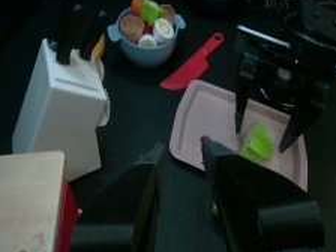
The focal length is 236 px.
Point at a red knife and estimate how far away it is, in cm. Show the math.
Location: (194, 60)
Edge pixels: (189, 58), (203, 73)
Apparent span = √((203 − 189)² + (73 − 58)²) = 21 px
Physical span ≈ 3.8 cm
Distance = focal length × physical span / apparent span = 236 × 3.8 / 21 = 42.7 cm
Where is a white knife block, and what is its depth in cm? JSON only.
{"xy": [62, 108], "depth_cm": 23.9}
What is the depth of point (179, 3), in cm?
56.2
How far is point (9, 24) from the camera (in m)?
0.439
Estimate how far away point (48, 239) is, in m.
0.173
